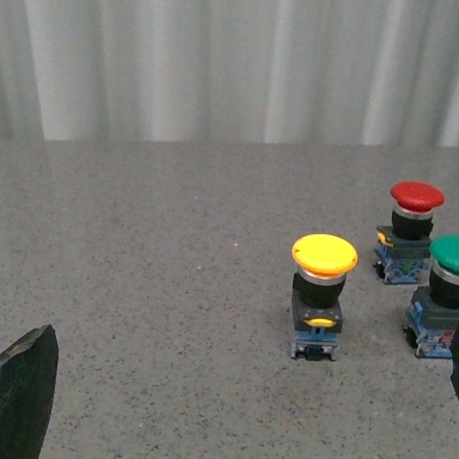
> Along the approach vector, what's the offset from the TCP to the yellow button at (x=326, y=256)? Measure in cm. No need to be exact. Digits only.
16
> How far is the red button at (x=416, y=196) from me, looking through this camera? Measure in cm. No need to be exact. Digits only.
35
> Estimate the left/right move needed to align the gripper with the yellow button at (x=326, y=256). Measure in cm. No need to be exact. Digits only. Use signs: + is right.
6
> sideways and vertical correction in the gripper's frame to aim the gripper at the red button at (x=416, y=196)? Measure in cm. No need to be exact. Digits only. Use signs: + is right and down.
[15, 8]
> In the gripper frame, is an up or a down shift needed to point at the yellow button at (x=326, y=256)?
down
